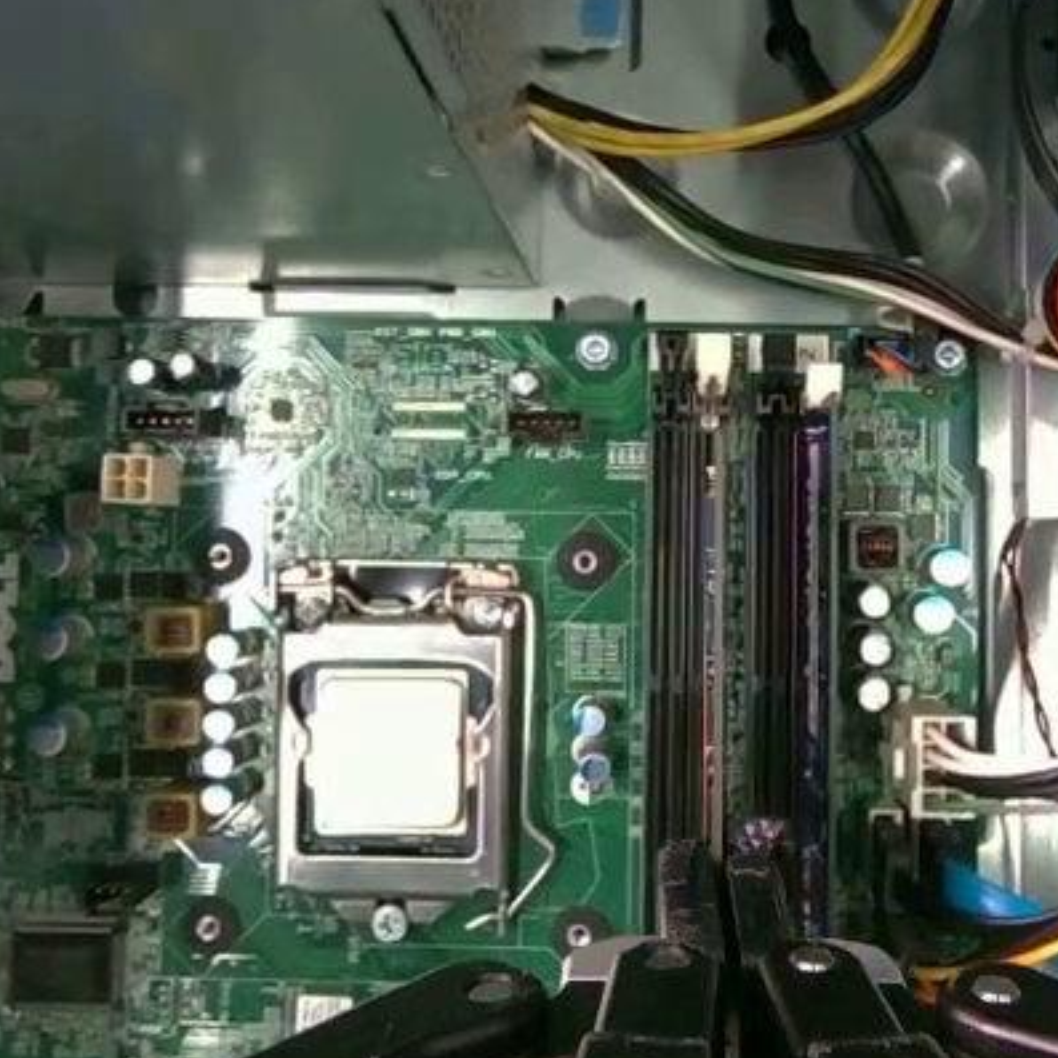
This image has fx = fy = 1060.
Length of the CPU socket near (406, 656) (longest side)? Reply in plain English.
That's around 6.8 cm.
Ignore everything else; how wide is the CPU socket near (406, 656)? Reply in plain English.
That'd be about 4.7 cm.
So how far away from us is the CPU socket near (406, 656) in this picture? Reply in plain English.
21.1 cm.
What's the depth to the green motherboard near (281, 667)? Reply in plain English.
I'd say 21.2 cm.
